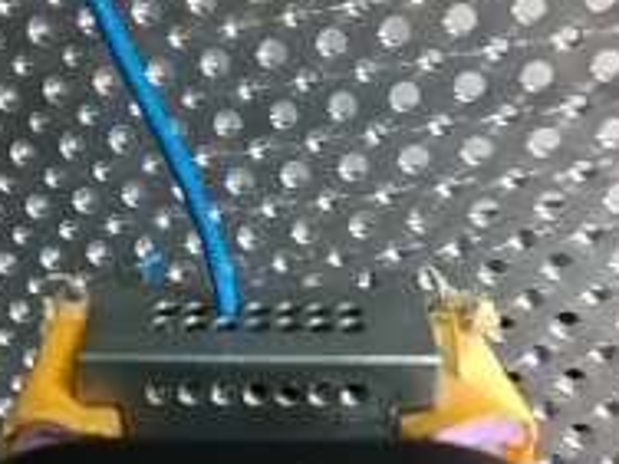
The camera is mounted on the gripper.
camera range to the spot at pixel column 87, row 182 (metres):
0.355
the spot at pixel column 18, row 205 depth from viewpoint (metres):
0.366
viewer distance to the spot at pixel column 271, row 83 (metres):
0.327
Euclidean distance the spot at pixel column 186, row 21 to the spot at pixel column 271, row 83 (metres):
0.035
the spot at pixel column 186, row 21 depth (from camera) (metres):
0.329
